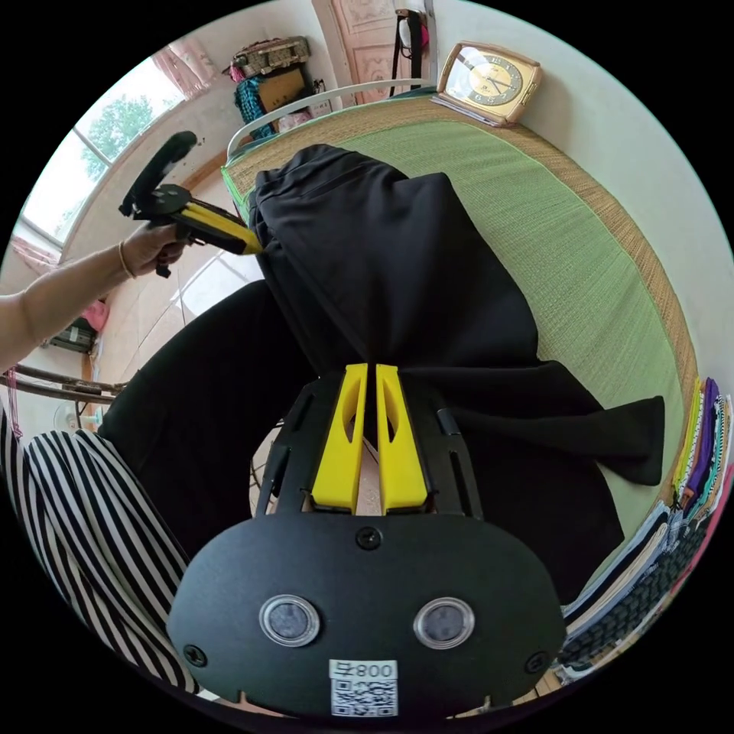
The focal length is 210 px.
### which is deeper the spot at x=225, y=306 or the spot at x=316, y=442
The spot at x=225, y=306 is more distant.

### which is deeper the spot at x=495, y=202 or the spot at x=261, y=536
The spot at x=495, y=202 is more distant.

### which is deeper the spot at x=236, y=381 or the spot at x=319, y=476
The spot at x=236, y=381 is more distant.

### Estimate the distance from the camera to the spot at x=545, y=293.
It's about 24.9 cm away.

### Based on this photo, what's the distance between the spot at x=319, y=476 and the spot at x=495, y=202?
Roughly 48.4 cm.

